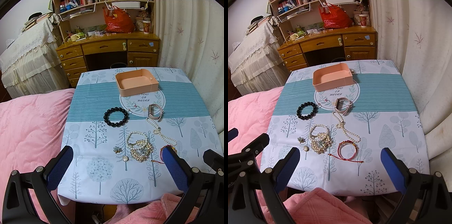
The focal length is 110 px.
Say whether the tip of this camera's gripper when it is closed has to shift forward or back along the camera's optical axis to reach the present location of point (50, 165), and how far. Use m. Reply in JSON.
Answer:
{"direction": "back", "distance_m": 0.058}

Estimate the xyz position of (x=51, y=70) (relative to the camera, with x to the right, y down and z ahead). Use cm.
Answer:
(-77.8, -54.4, 113.3)

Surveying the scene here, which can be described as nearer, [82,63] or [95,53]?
[95,53]

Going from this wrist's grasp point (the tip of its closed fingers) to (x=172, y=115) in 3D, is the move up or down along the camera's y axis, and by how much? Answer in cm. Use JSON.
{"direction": "up", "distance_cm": 2.8}

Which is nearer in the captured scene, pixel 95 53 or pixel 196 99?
pixel 196 99

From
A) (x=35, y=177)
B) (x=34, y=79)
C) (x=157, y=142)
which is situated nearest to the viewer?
(x=35, y=177)

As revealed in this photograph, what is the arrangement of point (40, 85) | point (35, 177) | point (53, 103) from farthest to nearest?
point (40, 85), point (53, 103), point (35, 177)

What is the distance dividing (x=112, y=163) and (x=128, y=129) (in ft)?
0.42

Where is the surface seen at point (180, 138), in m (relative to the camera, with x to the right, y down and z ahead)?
(0.244, 0.094, 0.316)

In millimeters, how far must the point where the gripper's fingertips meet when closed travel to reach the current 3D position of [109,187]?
228

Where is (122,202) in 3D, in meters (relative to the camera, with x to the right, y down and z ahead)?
(0.026, 0.267, 0.226)

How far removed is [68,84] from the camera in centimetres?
148.3

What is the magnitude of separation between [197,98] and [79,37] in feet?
4.30

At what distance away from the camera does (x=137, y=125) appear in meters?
0.37

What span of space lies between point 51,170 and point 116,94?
0.43m

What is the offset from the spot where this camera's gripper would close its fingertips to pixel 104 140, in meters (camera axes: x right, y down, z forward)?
(-0.030, 0.056, 0.228)

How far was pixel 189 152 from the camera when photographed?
0.28 m

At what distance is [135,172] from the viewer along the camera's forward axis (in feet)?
0.92

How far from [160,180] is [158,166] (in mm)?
50

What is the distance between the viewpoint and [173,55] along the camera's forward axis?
663 millimetres

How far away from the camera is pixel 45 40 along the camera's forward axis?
3.007 ft

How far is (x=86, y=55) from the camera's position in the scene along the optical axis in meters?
1.12

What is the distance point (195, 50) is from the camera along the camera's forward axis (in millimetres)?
404

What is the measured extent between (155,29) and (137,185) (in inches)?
55.11

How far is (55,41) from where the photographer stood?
3.289 ft

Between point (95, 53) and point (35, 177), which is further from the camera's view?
point (95, 53)

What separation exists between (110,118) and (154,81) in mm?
268
